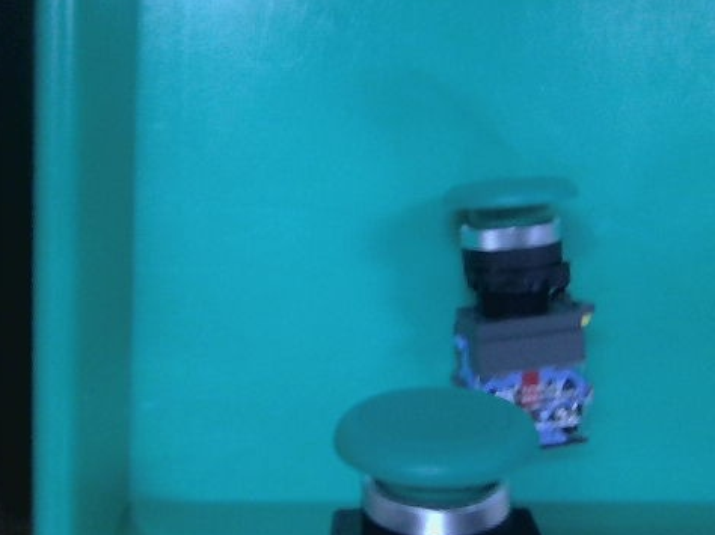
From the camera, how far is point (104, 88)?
0.206 metres

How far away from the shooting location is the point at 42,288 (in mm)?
198

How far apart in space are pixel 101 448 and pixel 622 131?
19.5 cm

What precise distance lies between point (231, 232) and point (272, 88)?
0.047 m

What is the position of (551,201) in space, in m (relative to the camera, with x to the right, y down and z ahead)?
(0.063, -0.022, 0.229)

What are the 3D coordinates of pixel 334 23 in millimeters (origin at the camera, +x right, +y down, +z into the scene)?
(-7, -76, 222)

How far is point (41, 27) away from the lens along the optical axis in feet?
0.626

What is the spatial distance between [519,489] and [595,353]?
0.181 feet

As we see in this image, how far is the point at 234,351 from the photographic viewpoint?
0.235 m

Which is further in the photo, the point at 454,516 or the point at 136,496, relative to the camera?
the point at 136,496

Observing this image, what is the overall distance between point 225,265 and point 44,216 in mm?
57

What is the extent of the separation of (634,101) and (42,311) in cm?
19.2

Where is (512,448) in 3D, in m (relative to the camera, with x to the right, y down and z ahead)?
(0.030, 0.035, 0.134)

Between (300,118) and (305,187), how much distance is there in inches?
0.86

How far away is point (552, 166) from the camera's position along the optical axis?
9.04 inches

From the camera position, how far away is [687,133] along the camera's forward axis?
23.0 centimetres

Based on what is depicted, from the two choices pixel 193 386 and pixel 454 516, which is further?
pixel 193 386

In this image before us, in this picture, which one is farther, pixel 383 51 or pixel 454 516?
pixel 383 51

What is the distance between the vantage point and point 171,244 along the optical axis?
22.9 cm

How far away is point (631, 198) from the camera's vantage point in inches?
9.14

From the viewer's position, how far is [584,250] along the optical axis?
234mm
